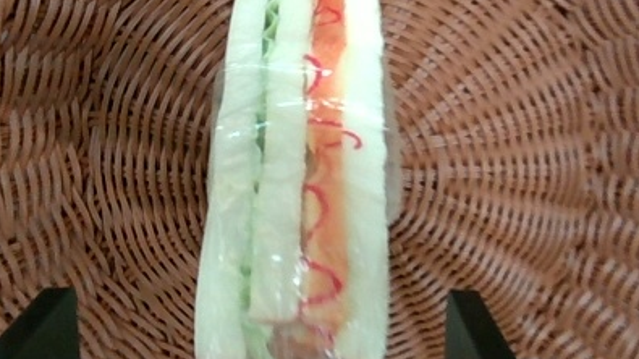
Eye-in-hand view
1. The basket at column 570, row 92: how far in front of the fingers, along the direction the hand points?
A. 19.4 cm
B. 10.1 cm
B.
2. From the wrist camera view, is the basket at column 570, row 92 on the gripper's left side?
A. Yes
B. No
B.
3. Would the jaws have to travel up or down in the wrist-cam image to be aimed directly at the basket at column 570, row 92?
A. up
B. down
A.
